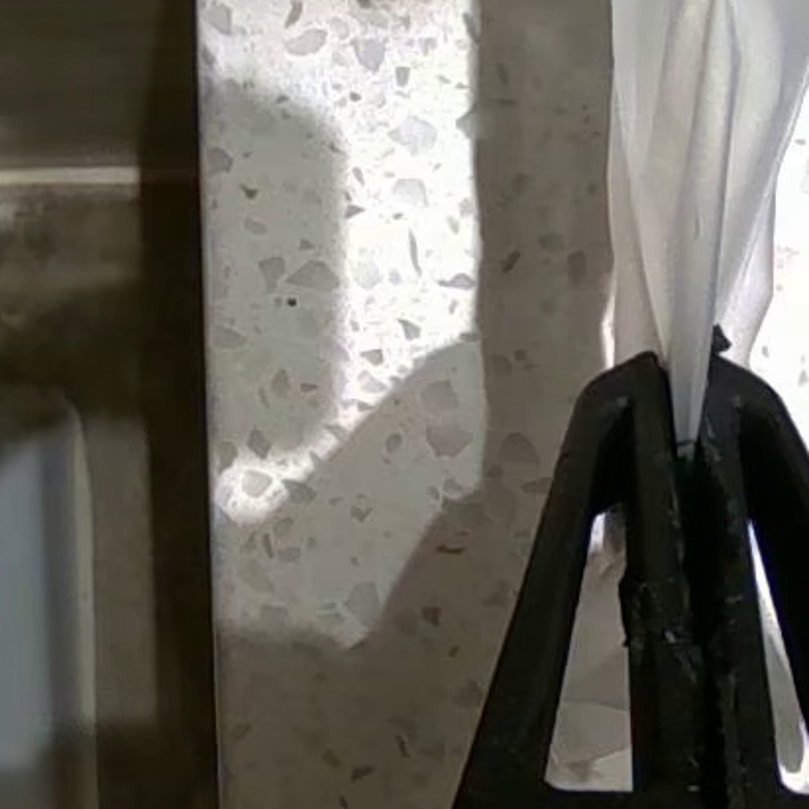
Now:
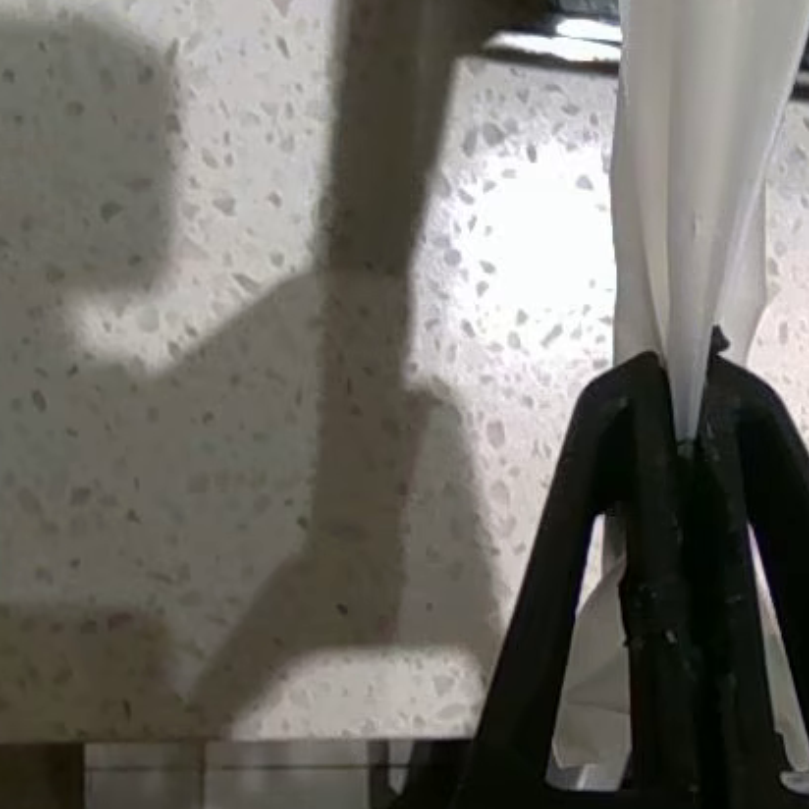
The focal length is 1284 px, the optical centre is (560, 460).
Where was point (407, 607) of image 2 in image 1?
out of view
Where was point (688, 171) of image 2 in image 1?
moved
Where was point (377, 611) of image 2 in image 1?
out of view
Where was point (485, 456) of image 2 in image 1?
out of view
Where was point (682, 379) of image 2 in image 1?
on the gripper
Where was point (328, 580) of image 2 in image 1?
out of view
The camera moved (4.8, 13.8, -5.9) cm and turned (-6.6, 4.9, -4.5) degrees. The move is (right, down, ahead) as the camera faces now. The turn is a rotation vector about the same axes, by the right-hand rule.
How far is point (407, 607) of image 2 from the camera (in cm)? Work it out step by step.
Match in image 1: out of view, so can't triangulate
Estimated depth: about 27.4 cm
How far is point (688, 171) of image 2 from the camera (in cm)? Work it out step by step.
Match in image 1: it moved, so can't triangulate
Estimated depth: about 12.7 cm
